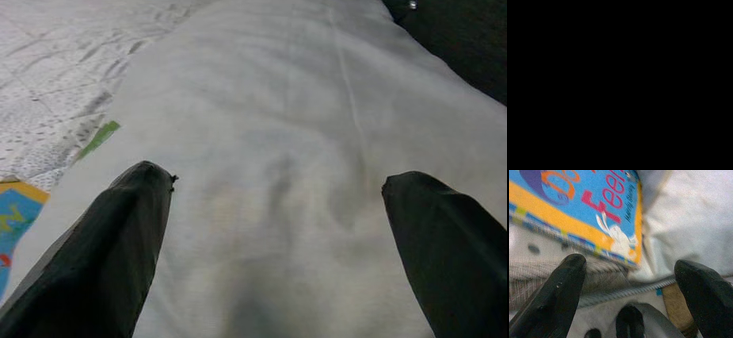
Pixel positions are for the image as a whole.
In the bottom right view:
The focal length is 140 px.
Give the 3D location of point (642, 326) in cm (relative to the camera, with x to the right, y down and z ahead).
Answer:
(4.0, 14.0, 27.6)

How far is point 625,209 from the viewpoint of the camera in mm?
155

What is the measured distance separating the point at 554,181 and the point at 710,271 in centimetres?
12.7

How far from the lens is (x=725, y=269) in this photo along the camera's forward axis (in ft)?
0.50

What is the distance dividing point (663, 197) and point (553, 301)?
130 millimetres

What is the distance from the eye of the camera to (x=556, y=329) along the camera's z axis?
6.3 cm

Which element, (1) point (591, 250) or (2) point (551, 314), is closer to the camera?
(2) point (551, 314)

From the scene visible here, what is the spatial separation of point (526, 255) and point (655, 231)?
10.6cm

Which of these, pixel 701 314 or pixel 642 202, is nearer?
pixel 701 314

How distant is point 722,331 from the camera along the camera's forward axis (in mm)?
60

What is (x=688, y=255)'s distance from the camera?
13.6cm

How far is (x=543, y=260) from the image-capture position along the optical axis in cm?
9.7

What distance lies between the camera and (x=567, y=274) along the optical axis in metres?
0.07

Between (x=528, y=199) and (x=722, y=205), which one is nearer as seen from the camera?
(x=528, y=199)

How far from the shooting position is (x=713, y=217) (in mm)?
123

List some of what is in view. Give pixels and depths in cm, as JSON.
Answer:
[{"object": "white pillow", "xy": [690, 222], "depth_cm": 12.6}, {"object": "bed", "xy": [540, 264], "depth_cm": 9.6}]

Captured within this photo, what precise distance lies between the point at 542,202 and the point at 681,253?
125mm

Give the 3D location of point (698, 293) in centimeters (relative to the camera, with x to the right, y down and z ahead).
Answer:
(4.0, 2.1, 7.5)
